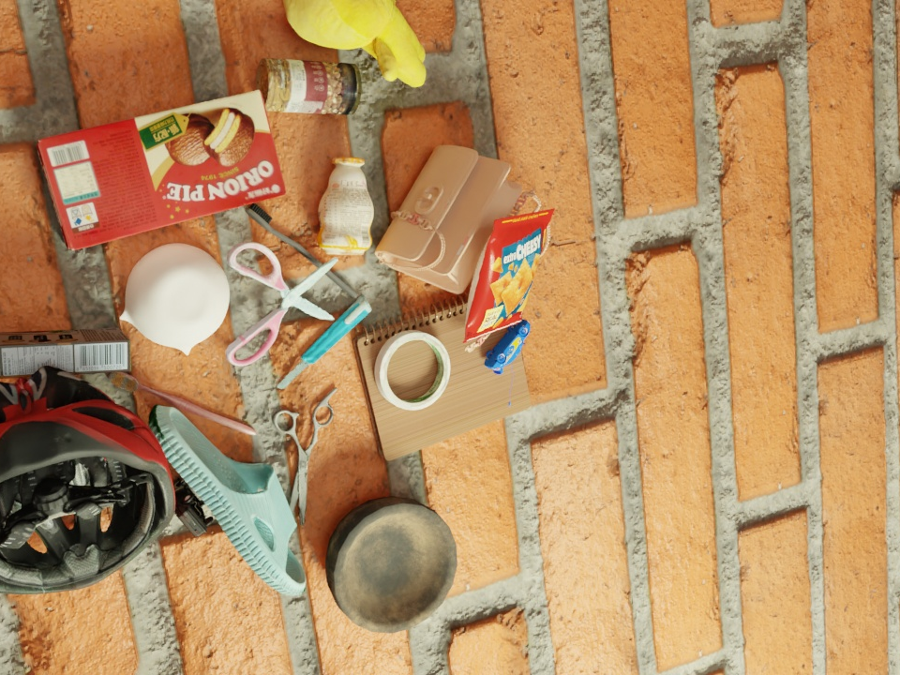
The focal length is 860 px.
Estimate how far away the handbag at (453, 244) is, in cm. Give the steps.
Edge pixels: (406, 194), (523, 307)
Real span: about 19.5 cm
Span in the image = sqrt((523 - 406)^2 + (307 - 194)^2) = 163 px
Distance from the camera = focal length * real span / span in the image = 860 * 19.5 / 163 = 102.9 cm
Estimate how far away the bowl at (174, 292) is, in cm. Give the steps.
Edge pixels: (128, 276), (227, 314)
Real span: about 11.3 cm
Span in the image = sqrt((227 - 128)^2 + (314 - 276)^2) = 106 px
Distance from the camera = focal length * real span / span in the image = 860 * 11.3 / 106 = 91.7 cm
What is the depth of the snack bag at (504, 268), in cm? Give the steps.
Edge pixels: (525, 213), (479, 344)
Real span: about 15.7 cm
Span in the image = sqrt((525 - 479)^2 + (344 - 213)^2) = 139 px
Distance from the camera = focal length * real span / span in the image = 860 * 15.7 / 139 = 97.1 cm
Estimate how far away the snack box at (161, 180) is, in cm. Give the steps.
Edge pixels: (50, 197), (273, 137)
Real span: about 24.0 cm
Span in the image = sqrt((273 - 50)^2 + (197 - 137)^2) = 231 px
Distance from the camera = focal length * real span / span in the image = 860 * 24.0 / 231 = 89.4 cm
